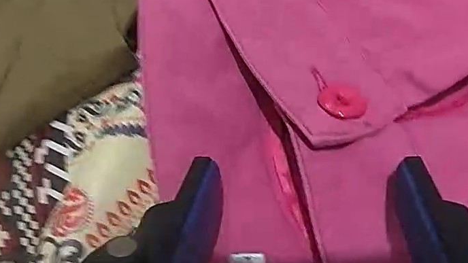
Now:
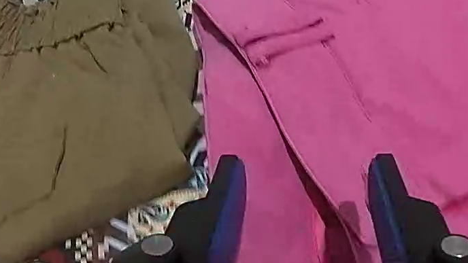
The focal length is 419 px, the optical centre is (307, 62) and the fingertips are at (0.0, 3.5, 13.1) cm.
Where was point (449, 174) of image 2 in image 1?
[426, 68]
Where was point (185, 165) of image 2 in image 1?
[126, 50]
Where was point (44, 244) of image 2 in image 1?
out of view
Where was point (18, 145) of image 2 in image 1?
out of view
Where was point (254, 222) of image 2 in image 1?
[196, 129]
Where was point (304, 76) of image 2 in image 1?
out of view
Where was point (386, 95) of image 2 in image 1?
out of view
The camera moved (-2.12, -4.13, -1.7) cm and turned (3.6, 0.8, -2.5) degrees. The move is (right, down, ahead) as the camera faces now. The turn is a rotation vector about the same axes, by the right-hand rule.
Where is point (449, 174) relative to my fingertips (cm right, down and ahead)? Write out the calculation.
In image 1: (426, 68)
Lens distortion: too large to triangulate
Depth by eye ≈ 18.1 cm
Right of the camera ≈ 6.6 cm
Down from the camera ≈ 5.2 cm
Offset = (right, down, depth) - fingertips = (6.6, 5.2, 18.1) - (0.0, 3.5, 13.1) = (6.6, 1.7, 5.0) cm
Between the fingers? no
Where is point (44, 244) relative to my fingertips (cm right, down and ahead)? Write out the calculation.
In image 1: out of view, so can't triangulate
Depth by eye ≈ 15.2 cm
Right of the camera ≈ -12.2 cm
Down from the camera ≈ 8.4 cm
Offset = (right, down, depth) - fingertips = (-12.2, 8.4, 15.2) - (0.0, 3.5, 13.1) = (-12.2, 4.9, 2.1) cm
Between the fingers? no
